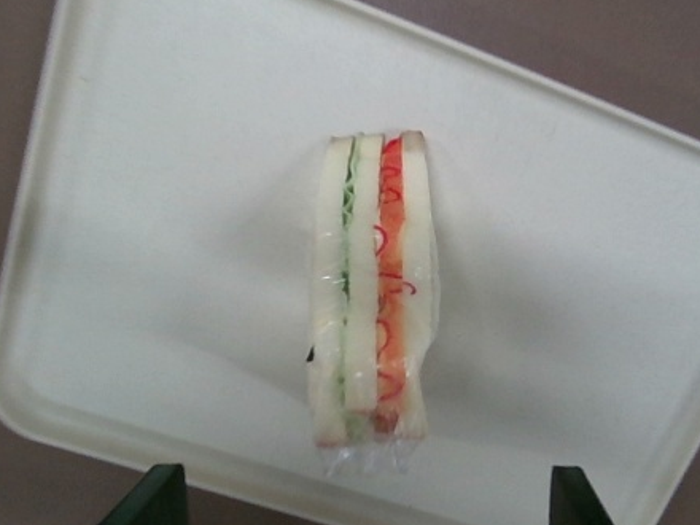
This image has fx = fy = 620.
offset fingertips→the tray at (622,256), gripper frame, all three axes

right: 119 mm, up: 36 mm, forward: 164 mm

